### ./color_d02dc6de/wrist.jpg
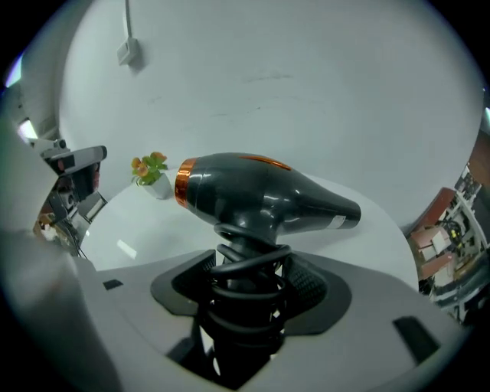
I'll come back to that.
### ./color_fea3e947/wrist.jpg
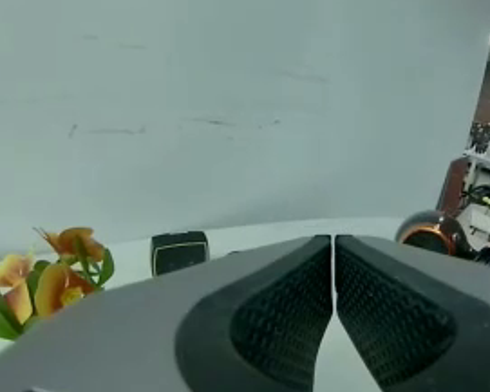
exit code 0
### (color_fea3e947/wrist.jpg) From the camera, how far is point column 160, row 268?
324 millimeters

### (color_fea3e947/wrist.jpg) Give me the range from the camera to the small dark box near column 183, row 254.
328 millimeters

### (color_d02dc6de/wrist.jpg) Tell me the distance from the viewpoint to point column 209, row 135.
378 millimeters

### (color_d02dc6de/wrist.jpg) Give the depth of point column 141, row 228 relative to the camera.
222 millimeters

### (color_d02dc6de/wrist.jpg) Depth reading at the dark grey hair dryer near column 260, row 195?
104 millimeters

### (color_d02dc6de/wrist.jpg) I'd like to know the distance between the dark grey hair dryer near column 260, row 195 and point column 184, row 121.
431 millimeters

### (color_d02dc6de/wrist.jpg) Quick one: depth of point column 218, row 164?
107 millimeters

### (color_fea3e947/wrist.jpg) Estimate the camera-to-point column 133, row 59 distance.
286 millimeters

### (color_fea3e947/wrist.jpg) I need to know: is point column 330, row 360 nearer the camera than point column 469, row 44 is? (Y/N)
Y

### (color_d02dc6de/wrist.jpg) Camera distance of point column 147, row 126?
376 millimeters

